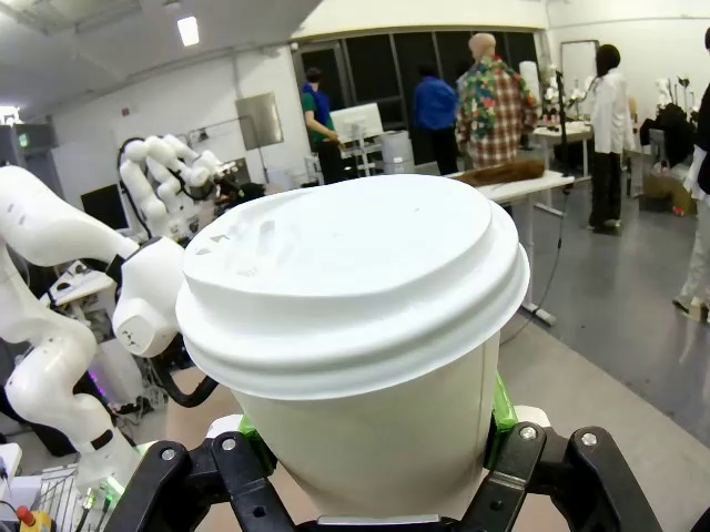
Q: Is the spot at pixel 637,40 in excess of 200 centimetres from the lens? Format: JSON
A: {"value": true}
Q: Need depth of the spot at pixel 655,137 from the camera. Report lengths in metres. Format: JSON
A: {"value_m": 3.236}
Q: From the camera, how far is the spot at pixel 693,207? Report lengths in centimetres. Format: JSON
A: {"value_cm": 311.6}
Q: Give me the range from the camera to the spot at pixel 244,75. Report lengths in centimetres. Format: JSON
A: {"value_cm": 558.8}
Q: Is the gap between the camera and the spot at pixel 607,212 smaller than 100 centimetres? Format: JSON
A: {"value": false}
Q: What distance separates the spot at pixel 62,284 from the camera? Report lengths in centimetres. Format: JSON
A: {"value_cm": 208.6}
